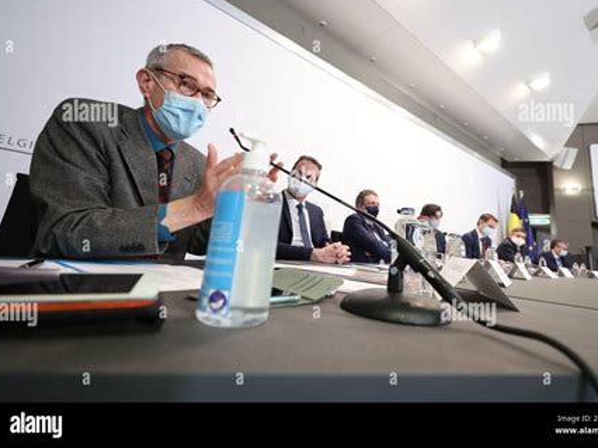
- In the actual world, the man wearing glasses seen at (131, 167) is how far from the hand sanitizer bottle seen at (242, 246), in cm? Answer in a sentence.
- The hand sanitizer bottle seen at (242, 246) lies at a distance from the man wearing glasses seen at (131, 167) of about 66.3 cm.
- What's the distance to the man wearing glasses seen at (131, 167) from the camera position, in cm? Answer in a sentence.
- The z-distance from the camera to the man wearing glasses seen at (131, 167) is 93.5 cm.
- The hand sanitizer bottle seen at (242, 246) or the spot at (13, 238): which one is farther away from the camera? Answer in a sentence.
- Looking at the hand sanitizer bottle seen at (242, 246) and the spot at (13, 238), the one further back is the spot at (13, 238).
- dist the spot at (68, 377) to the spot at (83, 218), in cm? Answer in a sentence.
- From the spot at (68, 377) to the spot at (83, 218) it is 52.5 cm.
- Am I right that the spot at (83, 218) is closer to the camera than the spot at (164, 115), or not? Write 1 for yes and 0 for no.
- 1
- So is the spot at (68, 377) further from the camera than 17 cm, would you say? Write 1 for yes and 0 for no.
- 1
